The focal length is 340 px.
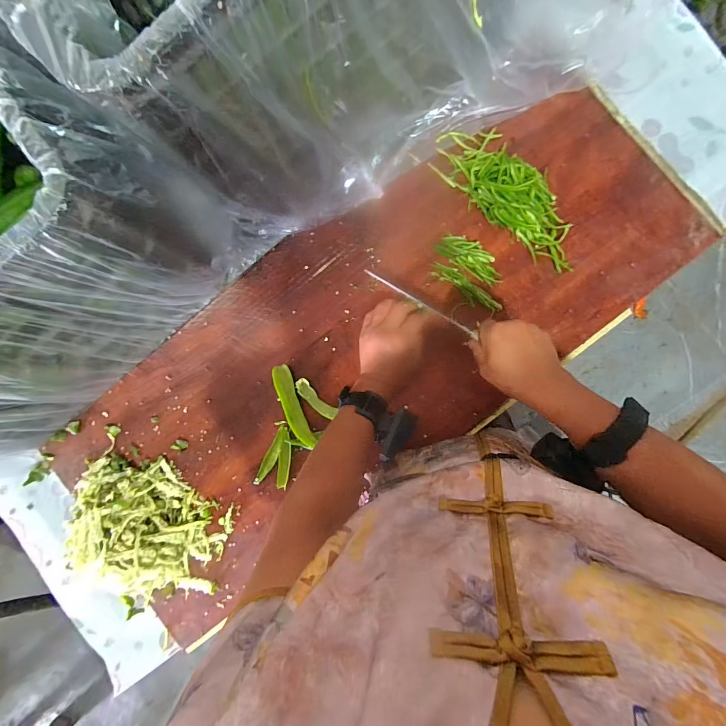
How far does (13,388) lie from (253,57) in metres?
0.40

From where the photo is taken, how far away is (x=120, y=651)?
51.1cm

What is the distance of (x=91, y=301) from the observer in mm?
369

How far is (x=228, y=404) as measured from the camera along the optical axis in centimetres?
51.3

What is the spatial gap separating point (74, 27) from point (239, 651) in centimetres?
44.4

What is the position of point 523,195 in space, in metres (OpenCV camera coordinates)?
(0.226, -0.234, 0.472)

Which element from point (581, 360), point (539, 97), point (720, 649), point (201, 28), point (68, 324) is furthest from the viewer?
point (581, 360)

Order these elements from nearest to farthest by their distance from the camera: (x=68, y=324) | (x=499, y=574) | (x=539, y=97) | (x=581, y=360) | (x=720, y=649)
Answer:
(x=720, y=649), (x=499, y=574), (x=68, y=324), (x=539, y=97), (x=581, y=360)

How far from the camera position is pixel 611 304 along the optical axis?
0.47 meters

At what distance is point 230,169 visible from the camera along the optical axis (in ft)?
1.11

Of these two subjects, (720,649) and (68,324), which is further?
(68,324)

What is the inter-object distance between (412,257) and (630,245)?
307 millimetres

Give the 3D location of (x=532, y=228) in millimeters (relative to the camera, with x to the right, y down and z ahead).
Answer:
(241, -189, 475)

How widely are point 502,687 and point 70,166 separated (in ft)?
1.46

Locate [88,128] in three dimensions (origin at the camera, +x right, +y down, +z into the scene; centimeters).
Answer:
(-23.9, -20.4, 30.4)

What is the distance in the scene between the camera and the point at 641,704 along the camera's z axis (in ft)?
0.46

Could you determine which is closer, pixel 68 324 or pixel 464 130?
pixel 68 324

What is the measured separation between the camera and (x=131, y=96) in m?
0.25

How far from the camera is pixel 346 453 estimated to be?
0.38 metres

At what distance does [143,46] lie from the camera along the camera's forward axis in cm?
24.0

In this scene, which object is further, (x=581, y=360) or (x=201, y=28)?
(x=581, y=360)

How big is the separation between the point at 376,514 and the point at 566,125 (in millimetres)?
591
